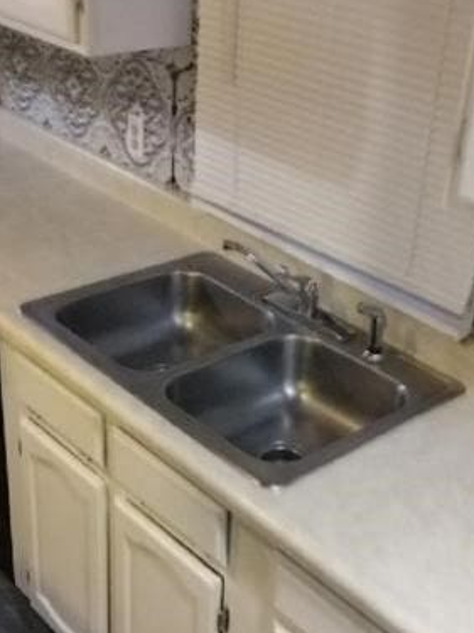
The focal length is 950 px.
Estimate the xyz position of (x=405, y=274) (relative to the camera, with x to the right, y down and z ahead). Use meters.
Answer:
(0.33, -0.08, 1.83)

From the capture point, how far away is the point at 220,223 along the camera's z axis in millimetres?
2255

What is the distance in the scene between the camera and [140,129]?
8.05 feet

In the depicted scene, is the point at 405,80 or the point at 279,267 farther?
the point at 279,267

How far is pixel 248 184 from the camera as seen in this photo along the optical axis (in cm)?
212

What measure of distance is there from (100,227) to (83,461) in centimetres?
76

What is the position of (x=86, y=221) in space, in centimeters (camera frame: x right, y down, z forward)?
(-38, -24, 244)

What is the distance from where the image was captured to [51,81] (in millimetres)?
2748

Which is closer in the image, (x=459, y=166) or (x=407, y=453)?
(x=459, y=166)

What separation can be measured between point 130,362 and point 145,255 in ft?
0.92

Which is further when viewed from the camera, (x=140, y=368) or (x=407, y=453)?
(x=140, y=368)

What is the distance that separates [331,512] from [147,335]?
86cm

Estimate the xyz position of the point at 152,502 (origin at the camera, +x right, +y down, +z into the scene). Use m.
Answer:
(-0.15, 0.33, 1.69)

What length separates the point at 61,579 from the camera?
6.77ft

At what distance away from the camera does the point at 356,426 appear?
1.87 meters

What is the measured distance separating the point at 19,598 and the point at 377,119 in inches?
57.5

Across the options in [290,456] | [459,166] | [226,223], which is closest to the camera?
[459,166]

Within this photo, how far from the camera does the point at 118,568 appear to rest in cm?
185

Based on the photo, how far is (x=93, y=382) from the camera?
5.72 ft

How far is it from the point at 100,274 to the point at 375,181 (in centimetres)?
69

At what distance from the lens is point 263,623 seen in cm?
154

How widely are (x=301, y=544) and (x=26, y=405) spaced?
32.6 inches

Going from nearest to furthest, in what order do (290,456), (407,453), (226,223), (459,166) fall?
1. (459,166)
2. (407,453)
3. (290,456)
4. (226,223)
